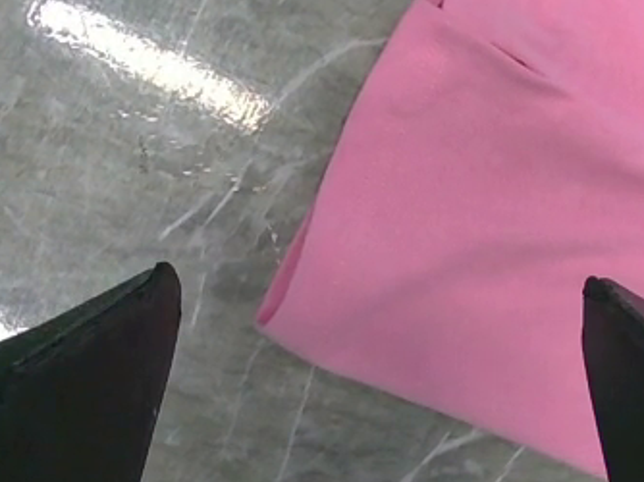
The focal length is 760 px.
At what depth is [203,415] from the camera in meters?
0.28

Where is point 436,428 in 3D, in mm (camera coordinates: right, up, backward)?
(45, -73, -294)

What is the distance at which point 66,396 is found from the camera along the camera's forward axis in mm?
108

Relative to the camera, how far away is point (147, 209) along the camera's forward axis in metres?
0.27

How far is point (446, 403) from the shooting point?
0.961 ft

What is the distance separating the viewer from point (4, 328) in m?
0.27

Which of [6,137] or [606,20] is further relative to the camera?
[606,20]

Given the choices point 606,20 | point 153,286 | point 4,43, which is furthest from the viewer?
point 606,20

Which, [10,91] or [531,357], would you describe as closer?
[10,91]

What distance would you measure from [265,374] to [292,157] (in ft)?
0.26

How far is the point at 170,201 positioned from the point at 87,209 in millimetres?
27

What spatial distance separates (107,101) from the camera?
0.27 m

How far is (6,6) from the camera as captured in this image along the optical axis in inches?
10.14

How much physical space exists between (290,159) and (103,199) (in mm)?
66

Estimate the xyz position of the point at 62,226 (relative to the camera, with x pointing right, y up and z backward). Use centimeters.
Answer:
(-8.7, 0.5, -26.6)

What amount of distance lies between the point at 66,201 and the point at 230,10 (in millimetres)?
87

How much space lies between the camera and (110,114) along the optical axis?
10.45 inches

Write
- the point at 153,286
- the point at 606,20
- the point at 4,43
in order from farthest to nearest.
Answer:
1. the point at 606,20
2. the point at 4,43
3. the point at 153,286

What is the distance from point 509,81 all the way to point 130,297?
197 millimetres

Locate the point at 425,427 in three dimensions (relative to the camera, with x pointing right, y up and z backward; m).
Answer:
(0.040, -0.072, -0.293)

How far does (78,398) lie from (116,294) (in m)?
0.03

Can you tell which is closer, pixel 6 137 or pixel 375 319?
pixel 6 137

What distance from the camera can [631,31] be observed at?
28.7cm
